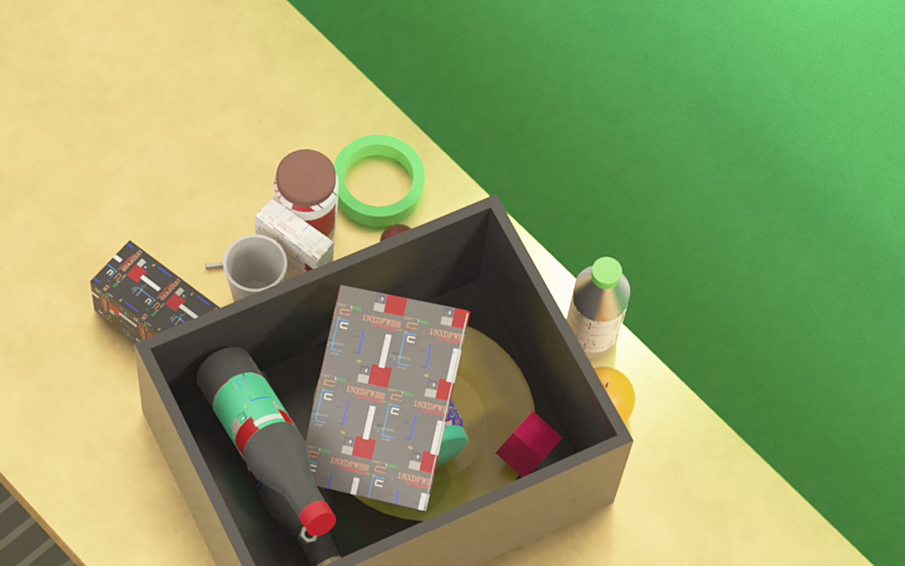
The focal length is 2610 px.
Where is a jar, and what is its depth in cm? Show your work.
Pixel: (309, 189)
Opposite edges: (279, 163), (337, 204)
Size in pixels = sqrt((337 - 279)^2 + (204 - 163)^2) = 71 px
Real size ≈ 7.4 cm
Depth = focal length * real size / size in pixels = 2610 * 7.4 / 71 = 272.0 cm
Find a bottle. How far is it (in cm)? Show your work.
Pixel: (599, 306)
Opposite edges: (571, 300), (624, 314)
Size in pixels = sqrt((624 - 571)^2 + (314 - 300)^2) = 55 px
Real size ≈ 5.7 cm
Depth = focal length * real size / size in pixels = 2610 * 5.7 / 55 = 270.5 cm
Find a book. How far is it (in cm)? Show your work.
Pixel: (384, 395)
Opposite edges: (361, 495), (405, 298)
Size in pixels = sqrt((405 - 361)^2 + (495 - 298)^2) = 202 px
Real size ≈ 19.9 cm
Depth = focal length * real size / size in pixels = 2610 * 19.9 / 202 = 257.1 cm
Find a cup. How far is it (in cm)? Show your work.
Pixel: (254, 265)
Opposite edges: (225, 274), (283, 250)
Size in pixels = sqrt((283 - 225)^2 + (274 - 250)^2) = 63 px
Real size ≈ 6.9 cm
Depth = focal length * real size / size in pixels = 2610 * 6.9 / 63 = 285.9 cm
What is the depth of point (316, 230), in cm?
272.2
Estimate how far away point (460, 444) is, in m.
2.65
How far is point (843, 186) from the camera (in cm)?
282.5
